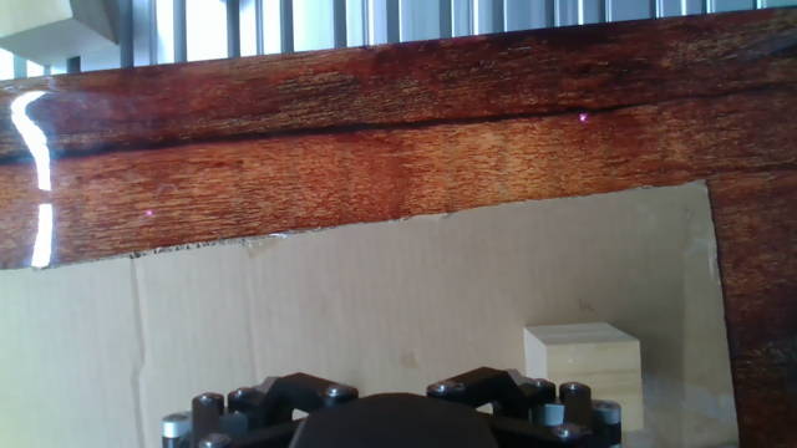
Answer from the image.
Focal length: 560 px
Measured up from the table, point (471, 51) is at 0.0 centimeters.
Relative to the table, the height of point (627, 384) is 6.4 centimeters.
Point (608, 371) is 6.5 centimeters above the table.
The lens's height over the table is 41.4 centimeters.
